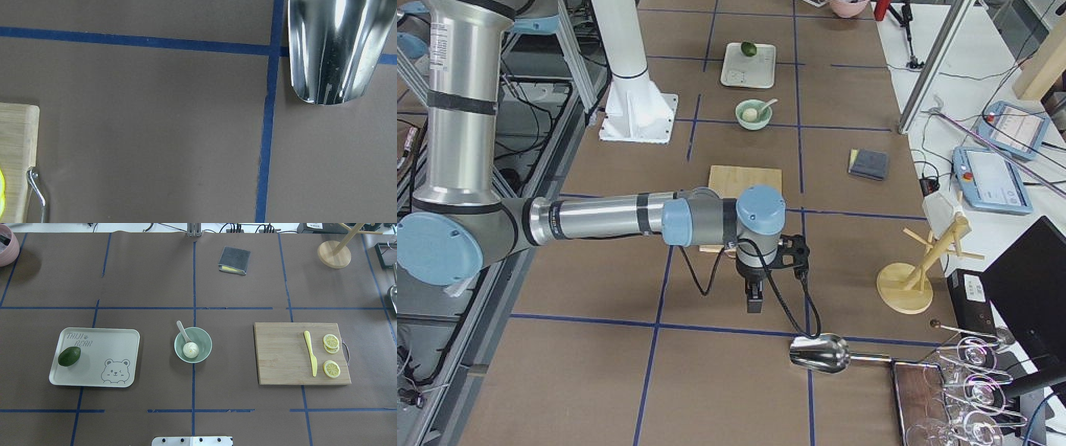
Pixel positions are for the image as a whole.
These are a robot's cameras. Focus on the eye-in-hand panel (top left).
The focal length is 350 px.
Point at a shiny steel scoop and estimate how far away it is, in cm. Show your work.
Pixel: (344, 22)
Opposite edges: (287, 27), (391, 27)
Size in pixels = 391 − 287 = 104 px
Real size ≈ 9.2 cm
Distance from the camera = focal length × real size / size in pixels = 350 × 9.2 / 104 = 31.0 cm
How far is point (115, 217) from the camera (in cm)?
35.0
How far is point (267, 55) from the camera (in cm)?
34.2
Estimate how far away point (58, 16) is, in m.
0.346
